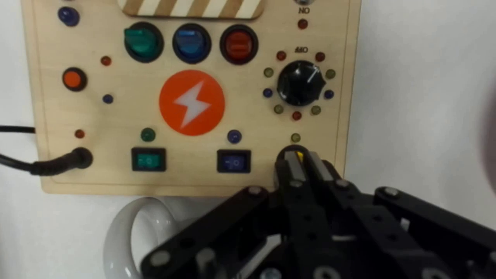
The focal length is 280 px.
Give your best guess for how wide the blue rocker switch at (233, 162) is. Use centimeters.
2.1 centimeters
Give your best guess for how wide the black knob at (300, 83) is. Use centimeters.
2.6 centimeters
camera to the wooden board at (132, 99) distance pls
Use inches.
6.8 inches
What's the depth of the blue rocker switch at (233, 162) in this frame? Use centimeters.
18.0 centimeters
